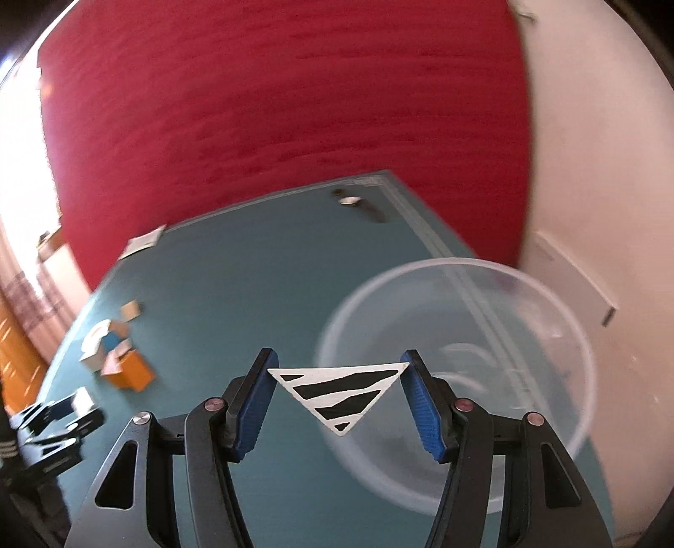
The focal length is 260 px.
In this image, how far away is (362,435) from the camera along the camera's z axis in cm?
16.3

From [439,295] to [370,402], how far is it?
0.616ft

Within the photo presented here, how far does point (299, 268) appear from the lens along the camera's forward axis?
13.46 inches

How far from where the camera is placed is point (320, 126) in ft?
1.76

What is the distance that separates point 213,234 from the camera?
0.50 meters

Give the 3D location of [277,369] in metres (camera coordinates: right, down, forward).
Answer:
(-0.024, 0.035, 0.101)

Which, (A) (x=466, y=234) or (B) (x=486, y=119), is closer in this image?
(B) (x=486, y=119)

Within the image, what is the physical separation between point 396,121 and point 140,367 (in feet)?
2.28

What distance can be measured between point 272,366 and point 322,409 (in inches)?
1.25

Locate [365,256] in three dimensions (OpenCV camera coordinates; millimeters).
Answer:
(38, -38, 338)

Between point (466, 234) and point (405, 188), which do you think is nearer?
point (405, 188)

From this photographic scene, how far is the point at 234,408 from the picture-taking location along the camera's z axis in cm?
7.5

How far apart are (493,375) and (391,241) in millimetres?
230

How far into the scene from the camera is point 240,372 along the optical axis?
0.23 meters

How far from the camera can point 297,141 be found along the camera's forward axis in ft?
1.83

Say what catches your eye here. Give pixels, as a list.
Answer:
- clear bowl [526, 287]

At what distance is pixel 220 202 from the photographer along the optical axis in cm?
62.3
